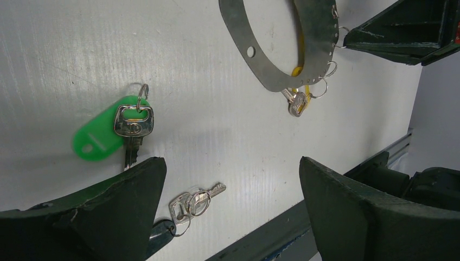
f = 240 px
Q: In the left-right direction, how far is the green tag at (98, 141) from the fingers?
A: From here, 76 millimeters left.
